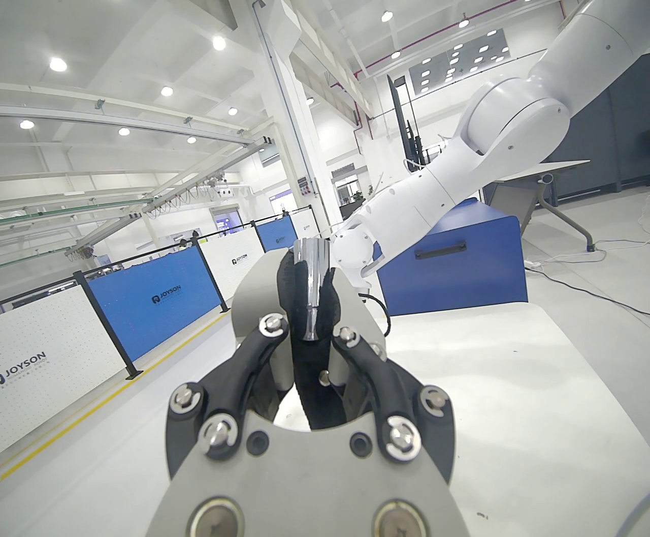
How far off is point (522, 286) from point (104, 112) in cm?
548.0

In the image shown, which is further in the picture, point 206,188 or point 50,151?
point 206,188

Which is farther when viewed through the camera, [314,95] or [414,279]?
[314,95]

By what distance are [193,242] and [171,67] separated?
11.630ft

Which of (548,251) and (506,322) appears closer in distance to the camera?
(506,322)

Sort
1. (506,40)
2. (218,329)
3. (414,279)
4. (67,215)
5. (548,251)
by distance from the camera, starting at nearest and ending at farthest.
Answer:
1. (414,279)
2. (548,251)
3. (218,329)
4. (67,215)
5. (506,40)

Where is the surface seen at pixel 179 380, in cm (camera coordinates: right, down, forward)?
(-115.4, 93.8, 209.2)

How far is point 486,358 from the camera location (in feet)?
1.57

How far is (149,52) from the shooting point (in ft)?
12.39

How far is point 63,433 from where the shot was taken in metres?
1.81

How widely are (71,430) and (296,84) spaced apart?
6.71m

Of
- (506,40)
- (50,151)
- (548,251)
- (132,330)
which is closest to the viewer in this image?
(548,251)

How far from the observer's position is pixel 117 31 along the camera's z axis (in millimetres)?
3158

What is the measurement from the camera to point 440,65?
5.92 metres

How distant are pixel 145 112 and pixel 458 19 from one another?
727.4 centimetres

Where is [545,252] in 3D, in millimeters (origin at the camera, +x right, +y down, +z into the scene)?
(2114, -182, 2079)

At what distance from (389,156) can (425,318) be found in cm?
786.5

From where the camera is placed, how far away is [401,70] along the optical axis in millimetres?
6467

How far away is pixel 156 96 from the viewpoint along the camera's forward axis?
4437 mm

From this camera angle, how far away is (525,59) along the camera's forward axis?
4.95 metres

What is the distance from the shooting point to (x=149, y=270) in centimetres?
284.4

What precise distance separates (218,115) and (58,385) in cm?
591.9

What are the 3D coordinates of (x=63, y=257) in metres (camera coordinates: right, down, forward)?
(-4.889, -0.308, 4.517)
